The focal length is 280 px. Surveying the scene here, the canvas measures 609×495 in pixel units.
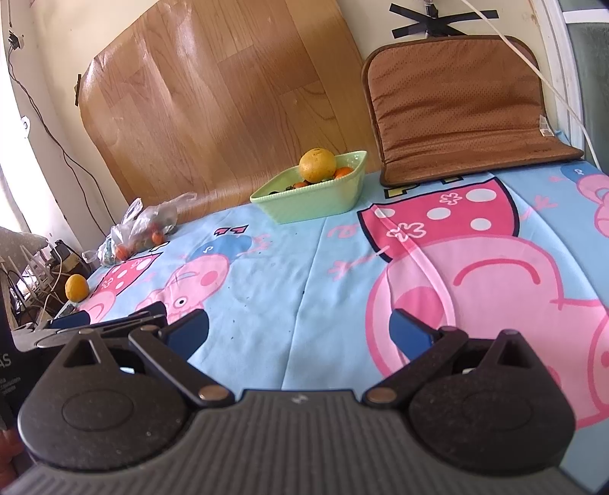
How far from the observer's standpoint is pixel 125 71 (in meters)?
0.53

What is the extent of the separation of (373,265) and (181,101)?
57.0 centimetres

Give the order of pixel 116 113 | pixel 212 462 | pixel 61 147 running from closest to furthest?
1. pixel 212 462
2. pixel 116 113
3. pixel 61 147

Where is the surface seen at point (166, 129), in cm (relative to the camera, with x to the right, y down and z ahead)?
(-32.6, -28.8, 61.6)

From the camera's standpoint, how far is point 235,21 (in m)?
0.43

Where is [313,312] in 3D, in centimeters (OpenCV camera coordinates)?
(1.5, 6.0, 25.0)

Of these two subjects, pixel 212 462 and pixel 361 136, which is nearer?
pixel 212 462

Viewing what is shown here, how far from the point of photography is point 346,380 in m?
0.18

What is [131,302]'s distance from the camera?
1.332ft

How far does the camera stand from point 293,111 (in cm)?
53.4

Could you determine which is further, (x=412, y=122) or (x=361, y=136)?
(x=361, y=136)

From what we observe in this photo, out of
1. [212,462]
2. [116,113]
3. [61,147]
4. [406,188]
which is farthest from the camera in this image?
[61,147]

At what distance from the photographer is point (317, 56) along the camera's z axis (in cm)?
44.5

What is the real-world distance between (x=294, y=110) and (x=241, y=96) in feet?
0.38

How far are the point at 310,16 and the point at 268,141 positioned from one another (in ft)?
0.93

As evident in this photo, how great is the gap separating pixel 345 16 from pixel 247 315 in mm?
532

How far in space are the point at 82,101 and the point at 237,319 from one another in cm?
84.6

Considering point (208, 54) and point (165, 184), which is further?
point (165, 184)

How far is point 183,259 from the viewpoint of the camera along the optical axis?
477 mm

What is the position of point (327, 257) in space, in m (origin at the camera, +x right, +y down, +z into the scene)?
(0.034, 0.014, 0.316)

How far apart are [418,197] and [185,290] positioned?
1.136ft

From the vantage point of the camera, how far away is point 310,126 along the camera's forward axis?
550 mm

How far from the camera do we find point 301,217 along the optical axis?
1.389 ft
